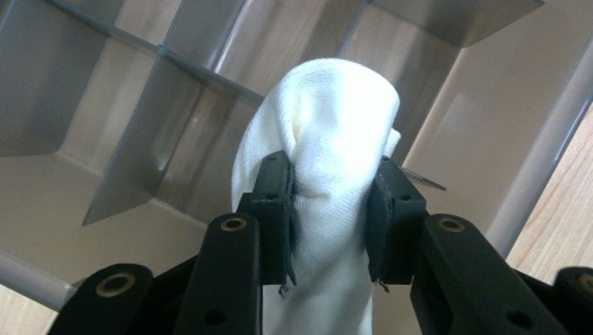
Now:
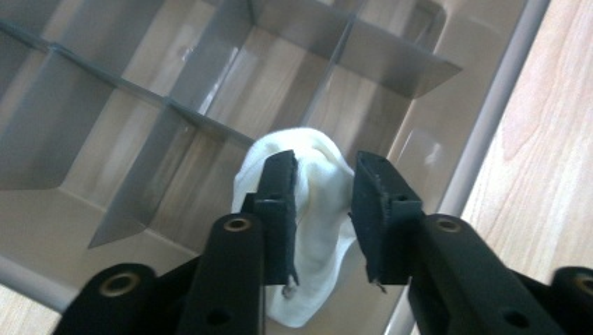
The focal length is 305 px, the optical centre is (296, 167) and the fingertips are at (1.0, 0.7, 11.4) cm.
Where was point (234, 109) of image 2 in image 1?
[245, 62]
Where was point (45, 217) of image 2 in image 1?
[37, 187]
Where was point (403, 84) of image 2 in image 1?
[451, 28]
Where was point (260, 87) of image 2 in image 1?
[275, 34]
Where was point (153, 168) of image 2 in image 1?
[153, 131]
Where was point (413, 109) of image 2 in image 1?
[461, 61]
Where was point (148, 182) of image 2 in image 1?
[150, 147]
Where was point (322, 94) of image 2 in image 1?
[349, 42]
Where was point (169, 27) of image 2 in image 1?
out of view
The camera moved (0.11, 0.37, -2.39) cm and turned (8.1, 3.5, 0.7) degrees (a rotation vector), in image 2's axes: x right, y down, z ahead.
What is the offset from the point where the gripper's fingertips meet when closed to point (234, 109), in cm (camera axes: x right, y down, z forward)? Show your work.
In image 1: (245, 62)
Lens distortion: small
Corrected for the turn = (245, 62) rotated by (-8.1, -3.5, -0.7) degrees = (227, 108)
Disparity in x = 227 − 234 = -7 px, too small to triangulate
Estimated depth ≈ 19.3 cm
Right of the camera = (x − centre x) × depth / focal length = (234 − 296) × 19.3 / 305 = -3.9 cm
Down from the camera = (y − centre y) × depth / focal length = (109 − 167) × 19.3 / 305 = -3.7 cm
From the fingertips = (right, down, depth) − fingertips = (-3.9, -3.7, 19.3) − (1.0, 0.7, 11.4) = (-4.9, -4.4, 7.9) cm
Would closing now pinch that exact spot? no
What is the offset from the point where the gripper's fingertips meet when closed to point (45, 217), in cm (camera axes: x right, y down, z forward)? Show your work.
In image 1: (37, 187)
Lens distortion: small
Corrected for the turn = (37, 187) rotated by (-8.1, -3.5, -0.7) degrees = (-2, 237)
Disparity in x = -2 − 45 = -47 px
Pixels from centre = -2 − 296 = -298 px
Depth = (focal length × move right − pixels from centre × move ahead) / disparity = (305 × 0.11 − (-298) × (-2.39)) / (-47) = (33.55 − 712.22) / (-47) = -678.67 / (-47) = 14.4 cm
Right of the camera ≈ -12.0 cm
Down from the camera ≈ 2.4 cm
From the fingertips = (right, down, depth) − fingertips = (-12.0, 2.4, 14.4) − (1.0, 0.7, 11.4) = (-13.0, 1.7, 3.0) cm
Would closing now pinch that exact spot? no
